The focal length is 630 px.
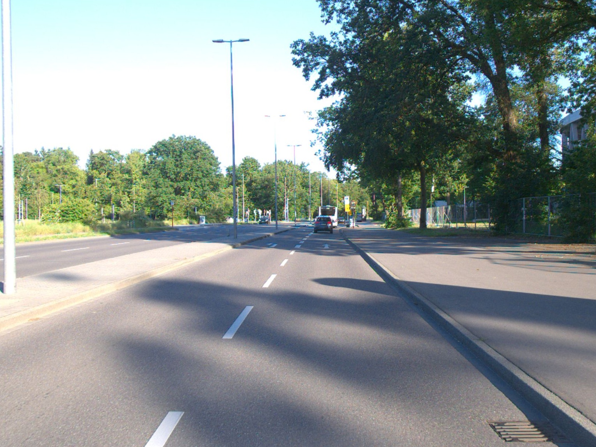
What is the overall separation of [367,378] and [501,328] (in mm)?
2650

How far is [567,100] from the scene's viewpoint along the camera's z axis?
130ft

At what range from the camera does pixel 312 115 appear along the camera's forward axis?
215 feet

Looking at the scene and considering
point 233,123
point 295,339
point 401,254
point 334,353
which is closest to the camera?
point 334,353

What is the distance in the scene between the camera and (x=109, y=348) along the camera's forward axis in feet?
24.7

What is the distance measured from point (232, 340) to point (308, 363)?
145 centimetres

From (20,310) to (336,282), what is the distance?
24.7 feet

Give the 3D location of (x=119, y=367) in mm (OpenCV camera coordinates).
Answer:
(-1813, 1391, 6497)

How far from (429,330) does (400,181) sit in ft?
177

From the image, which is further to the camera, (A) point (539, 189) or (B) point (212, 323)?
(A) point (539, 189)

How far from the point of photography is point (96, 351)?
730cm

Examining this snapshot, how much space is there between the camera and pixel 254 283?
48.2 feet

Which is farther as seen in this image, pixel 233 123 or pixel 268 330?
pixel 233 123

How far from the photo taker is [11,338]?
8141mm

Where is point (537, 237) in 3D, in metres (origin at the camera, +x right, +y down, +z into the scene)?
(11.55, 0.64, 29.91)

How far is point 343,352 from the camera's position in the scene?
729 cm

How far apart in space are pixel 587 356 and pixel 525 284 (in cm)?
641

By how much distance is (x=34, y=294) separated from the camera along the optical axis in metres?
11.2

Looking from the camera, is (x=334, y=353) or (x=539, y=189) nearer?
(x=334, y=353)

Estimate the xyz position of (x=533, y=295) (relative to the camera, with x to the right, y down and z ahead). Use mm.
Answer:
(4099, 1193, 10832)

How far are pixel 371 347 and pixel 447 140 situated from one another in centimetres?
3043

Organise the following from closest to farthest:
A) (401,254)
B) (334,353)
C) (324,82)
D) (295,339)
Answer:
(334,353) < (295,339) < (401,254) < (324,82)

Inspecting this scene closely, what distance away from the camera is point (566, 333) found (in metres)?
7.49
